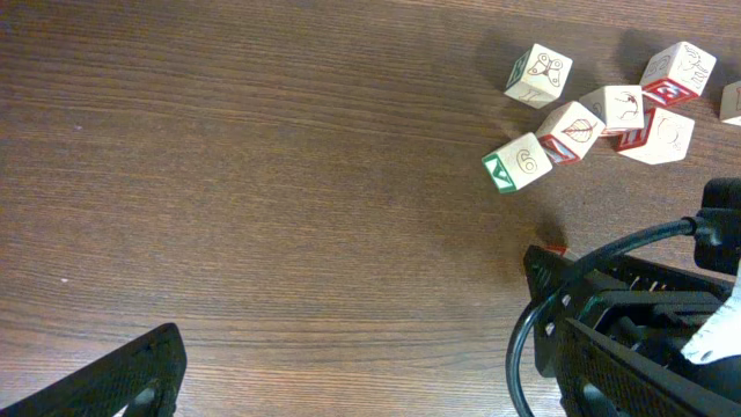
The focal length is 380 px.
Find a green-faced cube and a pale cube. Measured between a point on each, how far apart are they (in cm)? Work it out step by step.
Green-faced cube: pixel (518, 163), depth ~ 25.7 cm
Pale cube: pixel (657, 144), depth ~ 26.5 cm
Gap across the image ~ 10.4 cm
Depth gap = 26.5 - 25.7 = 0.8 cm
Distance = sqrt(gap across the image**2 + depth gap**2) = sqrt(10.4**2 + 0.8**2) = 10.4 cm
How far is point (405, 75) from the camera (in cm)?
28.4
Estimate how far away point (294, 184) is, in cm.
27.4
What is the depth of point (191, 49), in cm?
27.2
